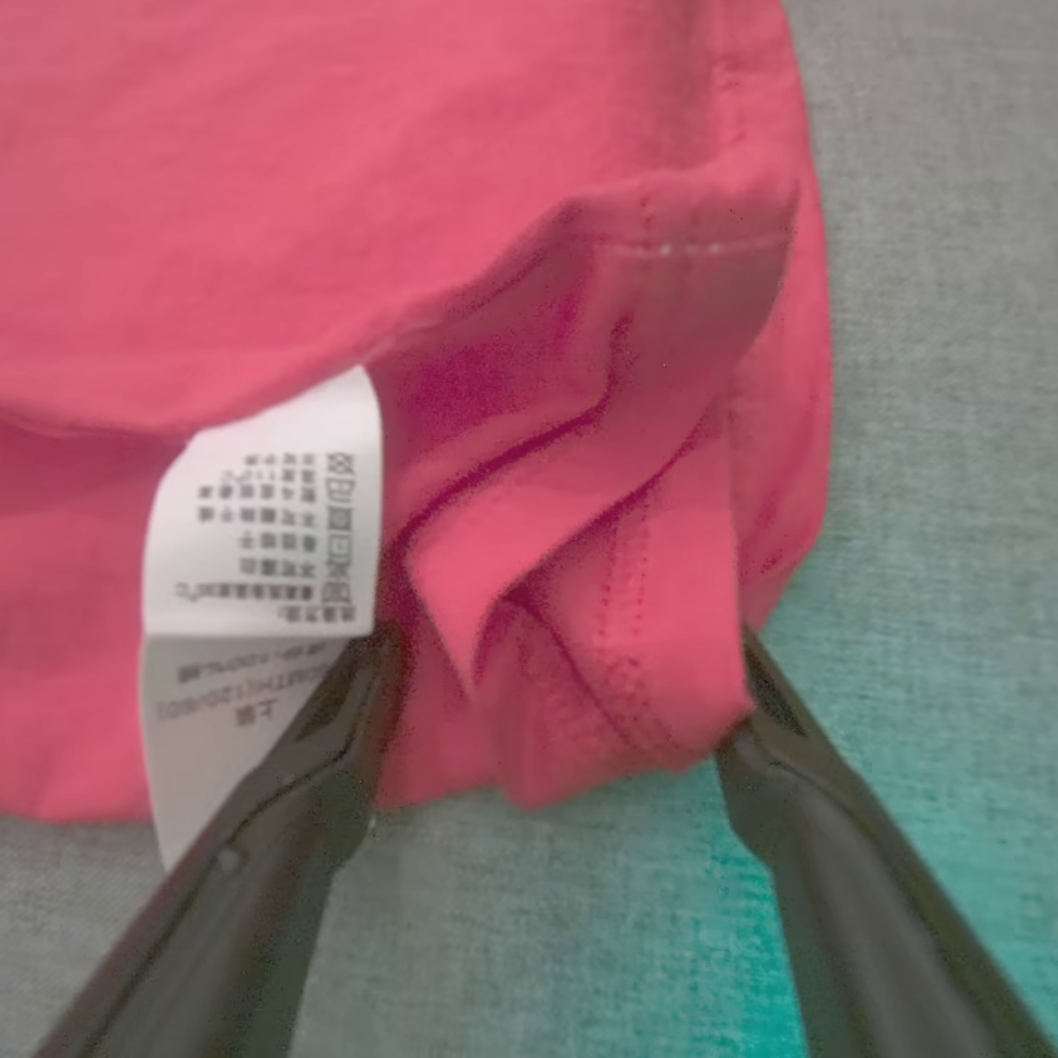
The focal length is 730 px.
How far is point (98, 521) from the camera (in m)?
0.11
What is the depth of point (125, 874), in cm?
10.4
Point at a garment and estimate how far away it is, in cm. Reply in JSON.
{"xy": [12, 222], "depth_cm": 14.6}
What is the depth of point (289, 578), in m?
0.09
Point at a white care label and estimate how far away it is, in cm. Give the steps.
Position in the image: (264, 520)
Endpoints: (143, 613), (372, 619)
Span in pixels = √((372 − 143)² + (619 − 613)²) = 229 px
Physical span ≈ 2.5 cm
Depth = focal length × physical span / span in pixels = 730 × 2.5 / 229 = 8.0 cm
